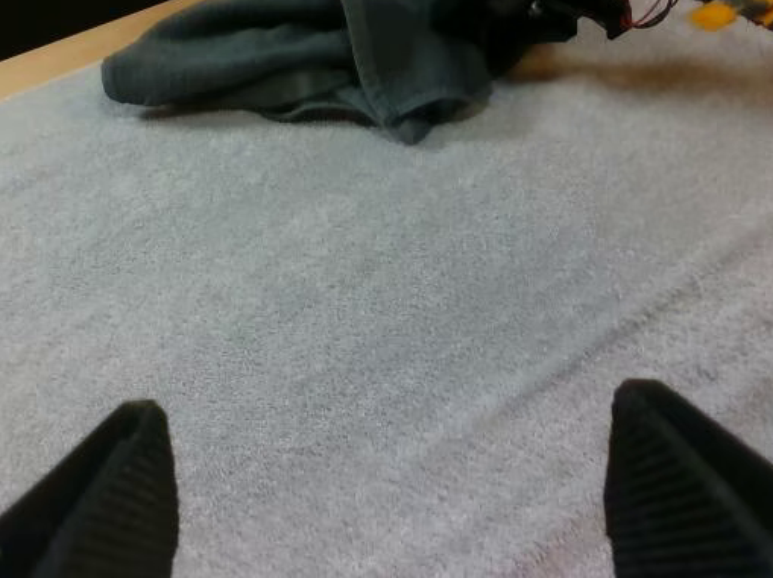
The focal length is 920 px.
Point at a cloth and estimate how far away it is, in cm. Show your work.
Pixel: (306, 43)
Opposite edges: (160, 23), (486, 70)
Apparent size = √((486 - 160)² + (70 - 23)²) = 329 px
Actual size ≈ 23.3 cm
Distance from the camera = focal length × actual size / apparent size = 920 × 23.3 / 329 = 65.2 cm
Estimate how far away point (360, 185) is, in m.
0.588
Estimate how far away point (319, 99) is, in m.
0.645
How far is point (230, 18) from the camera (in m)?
0.657
